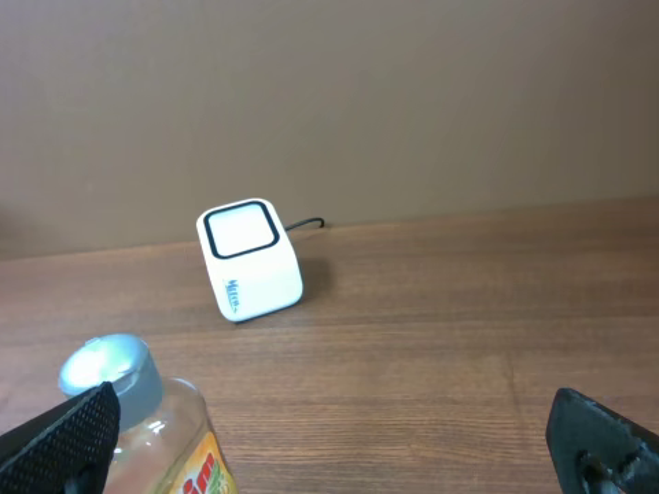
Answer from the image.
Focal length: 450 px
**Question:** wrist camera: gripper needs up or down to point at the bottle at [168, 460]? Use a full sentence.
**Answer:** For the fingers to point right at the bottle at [168, 460], the wrist-cam view says move down.

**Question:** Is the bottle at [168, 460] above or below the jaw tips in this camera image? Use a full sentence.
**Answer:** The bottle at [168, 460] appears below the jaw tips in the camera image.

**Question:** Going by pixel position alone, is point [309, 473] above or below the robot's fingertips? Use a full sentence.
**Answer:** In the photo, point [309, 473] is below the robot's fingertips.

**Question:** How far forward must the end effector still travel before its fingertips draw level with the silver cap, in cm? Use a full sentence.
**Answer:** Along the tool axis, the silver cap sits beyond the tool tip by 5.6 centimetres.

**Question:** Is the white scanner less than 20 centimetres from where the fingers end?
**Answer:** nope

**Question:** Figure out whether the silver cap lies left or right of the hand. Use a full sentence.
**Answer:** For alignment with the silver cap, the direction of travel is left.

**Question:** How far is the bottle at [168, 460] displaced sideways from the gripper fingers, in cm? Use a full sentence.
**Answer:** For the fingers to line up with the bottle at [168, 460], the hand should shift 6.3 centimetres left.

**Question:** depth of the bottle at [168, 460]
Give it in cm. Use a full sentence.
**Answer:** The camera sees the bottle at [168, 460] at a depth of 16.9 centimetres.

